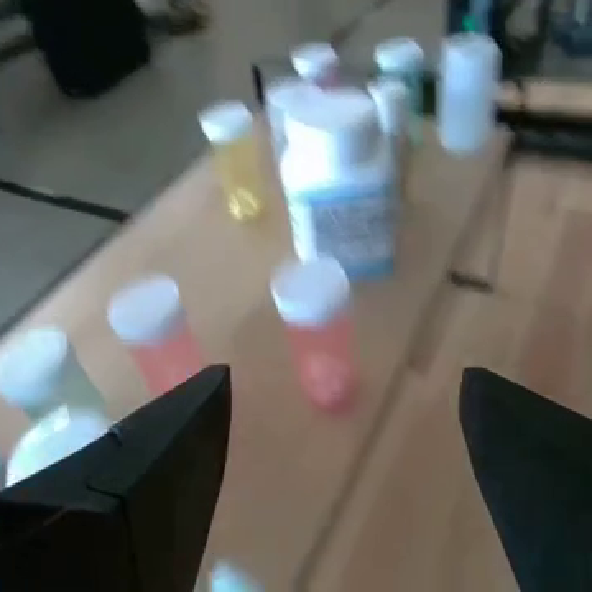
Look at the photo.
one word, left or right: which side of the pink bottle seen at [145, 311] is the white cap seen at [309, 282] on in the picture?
right
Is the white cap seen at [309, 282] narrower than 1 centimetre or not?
No
